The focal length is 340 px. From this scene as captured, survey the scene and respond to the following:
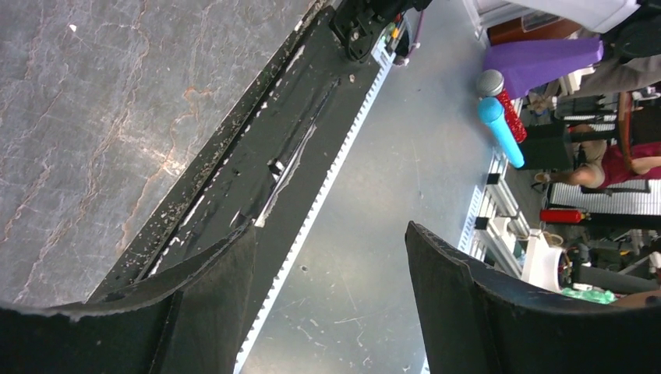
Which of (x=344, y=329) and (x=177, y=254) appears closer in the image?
(x=177, y=254)

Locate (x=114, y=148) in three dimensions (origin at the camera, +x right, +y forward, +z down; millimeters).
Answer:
(-172, 260, -31)

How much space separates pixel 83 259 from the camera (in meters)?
0.25

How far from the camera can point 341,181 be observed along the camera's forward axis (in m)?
0.43

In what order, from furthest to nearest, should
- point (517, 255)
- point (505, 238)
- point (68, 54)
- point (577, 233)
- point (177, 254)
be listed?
point (577, 233) → point (517, 255) → point (505, 238) → point (177, 254) → point (68, 54)

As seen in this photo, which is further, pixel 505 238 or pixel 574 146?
pixel 574 146

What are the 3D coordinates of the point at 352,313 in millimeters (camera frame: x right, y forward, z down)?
(22, 439, 163)

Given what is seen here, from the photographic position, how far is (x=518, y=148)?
2.520ft

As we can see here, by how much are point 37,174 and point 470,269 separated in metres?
0.28

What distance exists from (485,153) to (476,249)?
210mm

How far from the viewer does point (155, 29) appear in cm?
28.1

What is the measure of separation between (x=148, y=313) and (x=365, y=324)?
433 mm

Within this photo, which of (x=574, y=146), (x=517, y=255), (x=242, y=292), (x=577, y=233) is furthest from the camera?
(x=577, y=233)

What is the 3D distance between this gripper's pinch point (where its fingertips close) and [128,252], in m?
0.20

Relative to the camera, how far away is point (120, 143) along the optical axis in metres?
0.26

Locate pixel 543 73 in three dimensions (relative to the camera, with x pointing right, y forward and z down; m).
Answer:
(0.418, 0.674, -0.232)

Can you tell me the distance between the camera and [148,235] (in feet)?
0.91

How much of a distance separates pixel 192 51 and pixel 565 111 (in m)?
4.61

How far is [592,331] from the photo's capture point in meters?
0.04

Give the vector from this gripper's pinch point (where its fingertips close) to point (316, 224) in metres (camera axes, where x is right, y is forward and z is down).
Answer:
(-0.021, 0.249, 0.024)

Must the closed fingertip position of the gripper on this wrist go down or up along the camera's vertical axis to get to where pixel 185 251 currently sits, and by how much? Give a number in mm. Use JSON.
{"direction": "down", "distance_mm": 37}

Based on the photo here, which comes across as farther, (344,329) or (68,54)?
(344,329)

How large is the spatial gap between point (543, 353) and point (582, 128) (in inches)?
160.19

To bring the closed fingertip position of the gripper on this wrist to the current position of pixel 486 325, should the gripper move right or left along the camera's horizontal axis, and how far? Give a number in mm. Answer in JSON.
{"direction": "right", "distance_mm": 34}

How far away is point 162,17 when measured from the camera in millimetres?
285

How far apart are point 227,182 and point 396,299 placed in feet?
1.04

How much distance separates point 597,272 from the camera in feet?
2.54
